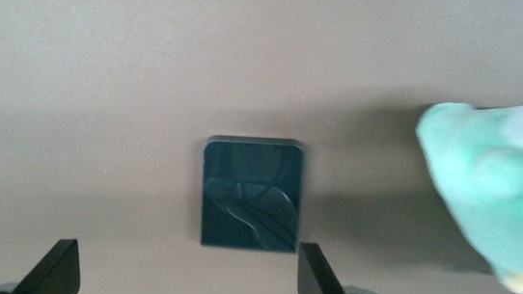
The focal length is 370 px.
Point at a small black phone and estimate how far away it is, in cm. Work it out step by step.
Pixel: (251, 192)
Opposite edges: (248, 248), (255, 138)
Span in the image = sqrt((255 - 248)^2 + (248 - 138)^2) = 110 px
Physical span ≈ 8.5 cm
Depth = focal length * physical span / span in the image = 370 * 8.5 / 110 = 28.6 cm
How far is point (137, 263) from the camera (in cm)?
30.4
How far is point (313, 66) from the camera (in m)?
0.268
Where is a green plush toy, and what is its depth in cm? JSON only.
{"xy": [475, 180], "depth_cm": 18.7}
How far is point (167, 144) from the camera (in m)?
0.288
